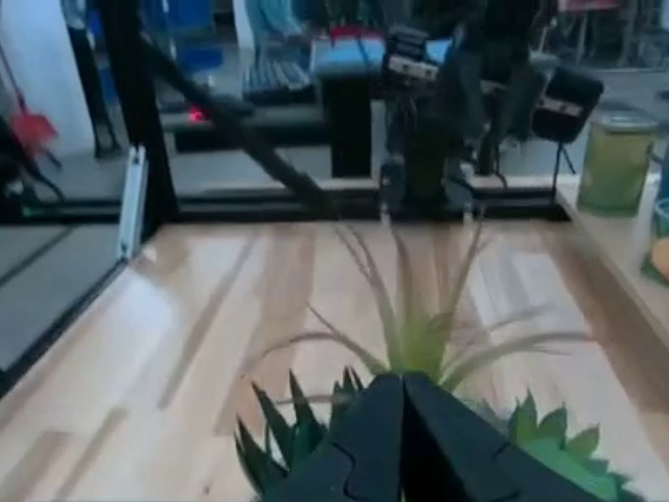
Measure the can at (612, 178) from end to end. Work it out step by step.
Real size ≈ 10.8 cm
Edges: (605, 215), (627, 112)
Apparent size = √((627 - 605)² + (215 - 112)²) = 105 px
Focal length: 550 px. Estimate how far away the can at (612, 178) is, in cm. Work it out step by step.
Depth = focal length × real size / apparent size = 550 × 10.8 / 105 = 56.6 cm
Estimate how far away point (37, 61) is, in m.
2.965
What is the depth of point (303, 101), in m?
1.215
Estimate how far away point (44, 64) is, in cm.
299.1
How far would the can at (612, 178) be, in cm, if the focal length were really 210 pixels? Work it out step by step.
Depth = focal length × real size / apparent size = 210 × 10.8 / 105 = 21.6 cm
